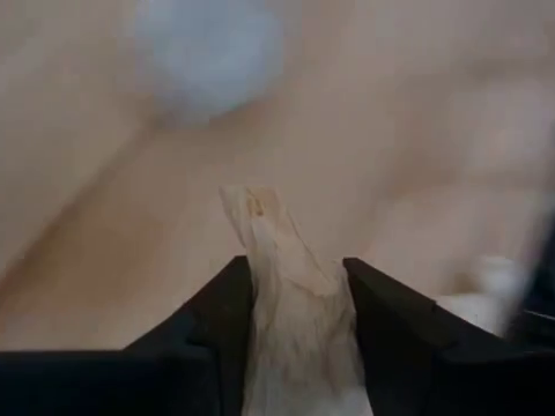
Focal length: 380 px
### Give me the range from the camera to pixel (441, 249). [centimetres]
28.4 cm.

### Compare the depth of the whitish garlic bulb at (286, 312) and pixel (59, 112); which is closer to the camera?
The whitish garlic bulb at (286, 312).

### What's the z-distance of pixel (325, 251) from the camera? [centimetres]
21.3 cm.

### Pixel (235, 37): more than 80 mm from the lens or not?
Yes.

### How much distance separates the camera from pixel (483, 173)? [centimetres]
31.9 cm.

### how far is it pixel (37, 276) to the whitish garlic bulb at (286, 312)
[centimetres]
9.6 cm.

